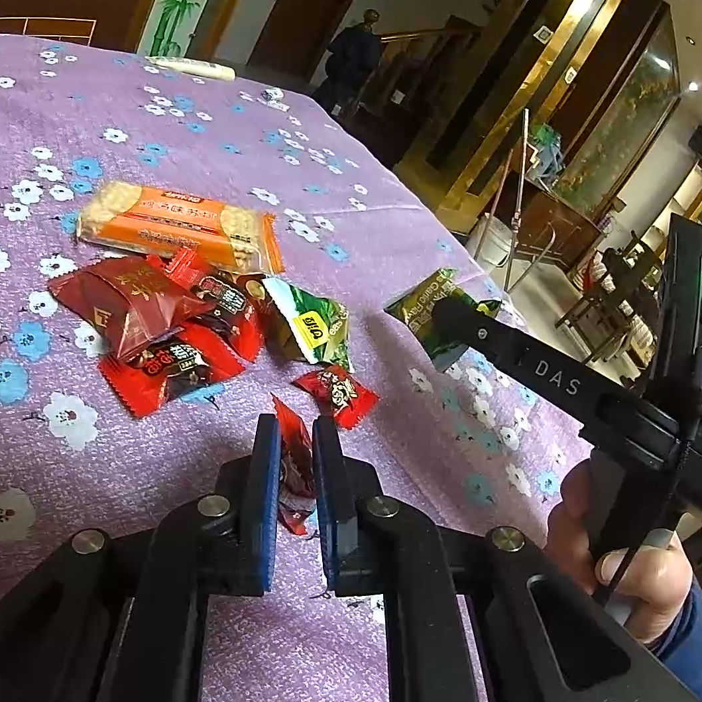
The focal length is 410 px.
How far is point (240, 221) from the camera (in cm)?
25.2
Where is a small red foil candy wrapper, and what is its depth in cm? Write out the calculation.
Position in the image: (333, 384)
Endpoints: (315, 371), (364, 415)
Size in pixels = sqrt((364 - 315)^2 + (415 - 371)^2) = 66 px
Physical size ≈ 3.4 cm
Depth = focal length * physical size / size in pixels = 410 * 3.4 / 66 = 21.1 cm
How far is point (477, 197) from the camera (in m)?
2.12
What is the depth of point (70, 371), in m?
0.16
